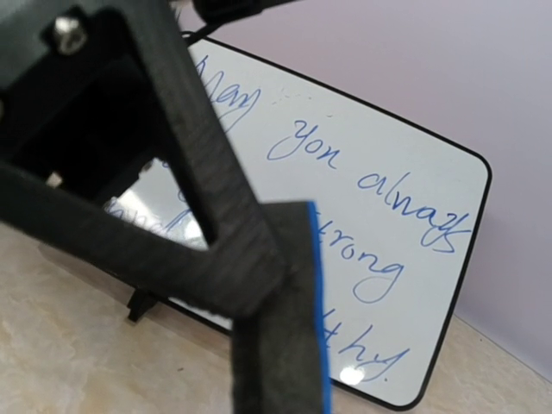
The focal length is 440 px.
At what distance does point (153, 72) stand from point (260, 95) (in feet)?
1.404

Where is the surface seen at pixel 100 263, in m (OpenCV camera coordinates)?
(-0.031, 0.010, 0.076)

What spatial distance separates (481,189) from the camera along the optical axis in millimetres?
466

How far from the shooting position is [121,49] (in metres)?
0.086

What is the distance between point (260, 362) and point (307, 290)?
17 millimetres

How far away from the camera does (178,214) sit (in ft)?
1.435

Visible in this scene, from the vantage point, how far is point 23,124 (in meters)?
0.079

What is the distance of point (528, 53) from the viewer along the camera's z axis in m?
0.536

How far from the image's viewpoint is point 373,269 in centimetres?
42.9

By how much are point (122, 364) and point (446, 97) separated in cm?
55.3

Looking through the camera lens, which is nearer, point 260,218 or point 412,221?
point 260,218

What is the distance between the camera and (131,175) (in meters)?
0.147

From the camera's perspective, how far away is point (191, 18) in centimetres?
85.4

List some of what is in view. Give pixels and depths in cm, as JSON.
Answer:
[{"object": "eraser", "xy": [289, 345], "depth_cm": 8.3}]

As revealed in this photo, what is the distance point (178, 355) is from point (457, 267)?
29.1cm

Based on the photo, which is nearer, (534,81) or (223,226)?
(223,226)

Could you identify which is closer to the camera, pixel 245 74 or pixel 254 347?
pixel 254 347

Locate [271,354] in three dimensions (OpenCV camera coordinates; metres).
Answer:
(0.000, 0.028, 0.083)
